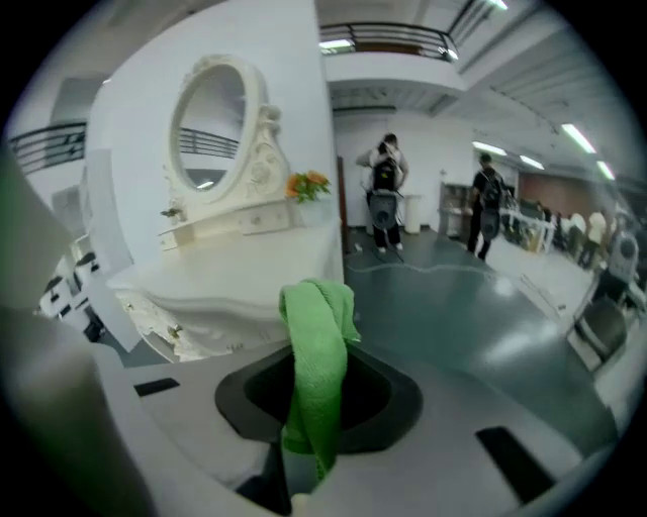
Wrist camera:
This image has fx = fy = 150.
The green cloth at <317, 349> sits 77 mm from the camera.
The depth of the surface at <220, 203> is 512 mm.
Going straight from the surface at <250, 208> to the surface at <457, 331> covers 1273 mm.
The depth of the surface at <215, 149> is 454 mm.
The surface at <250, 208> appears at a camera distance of 377 mm.
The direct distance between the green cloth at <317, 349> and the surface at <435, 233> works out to 3292 mm.
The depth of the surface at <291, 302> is 95 mm.
